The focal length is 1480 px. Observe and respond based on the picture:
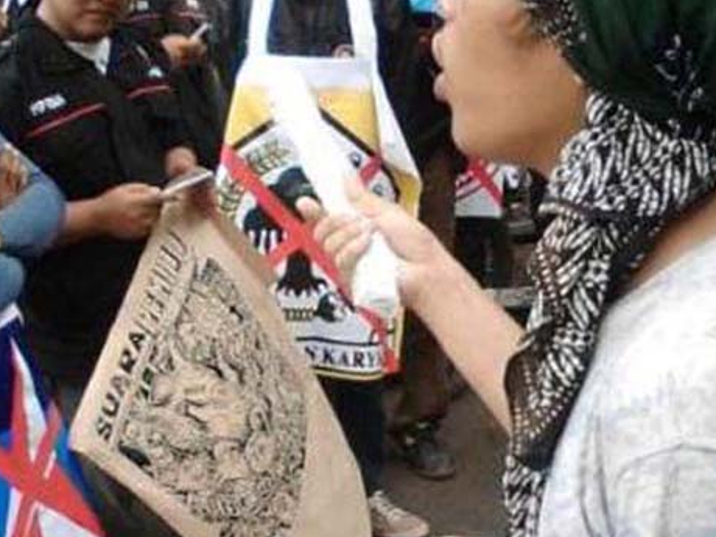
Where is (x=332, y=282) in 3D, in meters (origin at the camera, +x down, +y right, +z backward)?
(0.03, -0.06, -3.55)

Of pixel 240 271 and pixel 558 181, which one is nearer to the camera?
pixel 558 181

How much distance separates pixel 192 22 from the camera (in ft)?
14.4

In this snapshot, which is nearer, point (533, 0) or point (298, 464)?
point (533, 0)

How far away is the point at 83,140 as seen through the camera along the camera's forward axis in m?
3.19

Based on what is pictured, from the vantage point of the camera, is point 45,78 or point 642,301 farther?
point 45,78

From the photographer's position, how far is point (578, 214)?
1.14m

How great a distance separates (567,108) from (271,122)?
2.24 meters

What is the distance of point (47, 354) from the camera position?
332 centimetres

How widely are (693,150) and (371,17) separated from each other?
8.85 ft

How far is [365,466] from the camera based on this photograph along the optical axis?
153 inches

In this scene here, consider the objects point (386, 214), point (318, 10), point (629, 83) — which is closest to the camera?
point (629, 83)

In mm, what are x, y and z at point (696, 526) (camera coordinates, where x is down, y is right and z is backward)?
(163, 214, -956)

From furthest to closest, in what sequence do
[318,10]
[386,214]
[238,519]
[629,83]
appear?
[318,10] > [238,519] > [386,214] > [629,83]

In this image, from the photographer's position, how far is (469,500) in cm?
424

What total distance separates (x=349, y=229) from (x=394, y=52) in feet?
7.15

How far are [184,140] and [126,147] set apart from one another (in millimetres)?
257

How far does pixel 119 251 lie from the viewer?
3253 millimetres

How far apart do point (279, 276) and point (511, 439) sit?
2.39m

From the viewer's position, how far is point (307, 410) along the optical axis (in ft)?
9.89

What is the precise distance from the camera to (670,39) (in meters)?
1.05

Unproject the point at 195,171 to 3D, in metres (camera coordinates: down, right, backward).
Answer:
(-0.20, -0.34, -3.12)

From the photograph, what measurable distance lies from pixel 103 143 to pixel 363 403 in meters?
1.03
